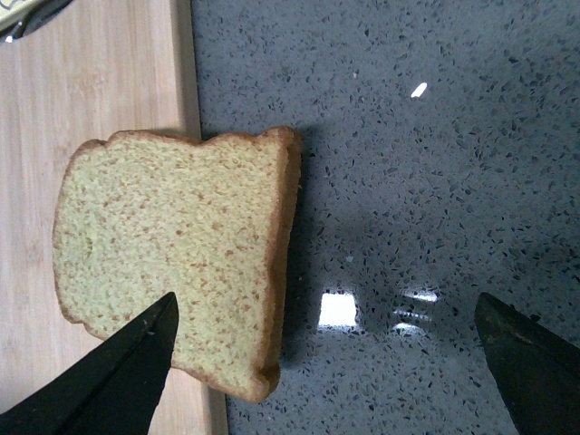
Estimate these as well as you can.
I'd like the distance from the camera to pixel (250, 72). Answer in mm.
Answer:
about 182 mm
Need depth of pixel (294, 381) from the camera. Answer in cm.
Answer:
about 16.8 cm
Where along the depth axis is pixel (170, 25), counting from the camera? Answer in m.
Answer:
about 0.188 m
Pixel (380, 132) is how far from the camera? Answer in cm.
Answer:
about 15.3 cm
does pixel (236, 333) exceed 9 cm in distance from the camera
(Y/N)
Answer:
Y
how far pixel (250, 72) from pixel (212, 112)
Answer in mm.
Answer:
about 29 mm
